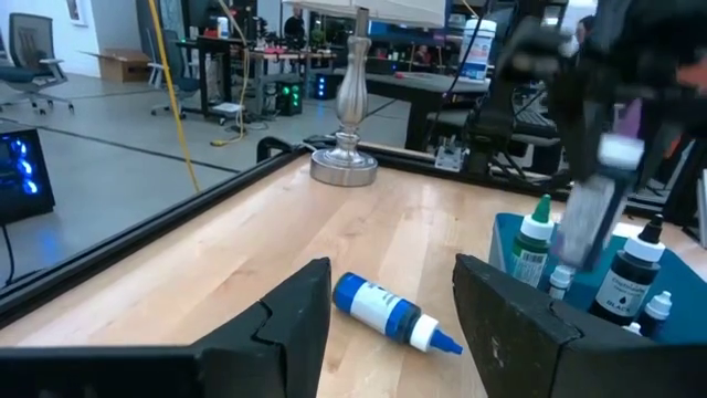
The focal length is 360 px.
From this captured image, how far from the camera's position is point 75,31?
189.81 inches

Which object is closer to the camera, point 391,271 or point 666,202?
point 391,271

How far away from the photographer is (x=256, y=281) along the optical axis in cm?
36.0

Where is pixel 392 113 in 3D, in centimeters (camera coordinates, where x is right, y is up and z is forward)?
(47.0, 115.6, 463.8)

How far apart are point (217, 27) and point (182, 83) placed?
700 millimetres

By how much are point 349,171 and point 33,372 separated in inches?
22.94

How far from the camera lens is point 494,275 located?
0.087m

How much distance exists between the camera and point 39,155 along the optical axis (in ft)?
6.181

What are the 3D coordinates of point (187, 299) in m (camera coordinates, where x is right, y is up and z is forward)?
(-0.155, -0.088, 0.325)

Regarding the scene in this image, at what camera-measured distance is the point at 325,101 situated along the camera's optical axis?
5228 millimetres

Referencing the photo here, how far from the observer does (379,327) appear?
302mm

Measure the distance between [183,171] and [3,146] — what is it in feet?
3.233

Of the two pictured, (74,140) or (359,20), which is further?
(74,140)

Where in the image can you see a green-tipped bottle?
[535, 239]

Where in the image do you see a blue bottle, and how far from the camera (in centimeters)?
(389, 312), 29.5 centimeters

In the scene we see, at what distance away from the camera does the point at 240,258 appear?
393 millimetres

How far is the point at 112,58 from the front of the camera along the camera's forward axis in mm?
4896

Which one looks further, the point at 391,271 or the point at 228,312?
the point at 391,271

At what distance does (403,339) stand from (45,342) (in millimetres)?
274
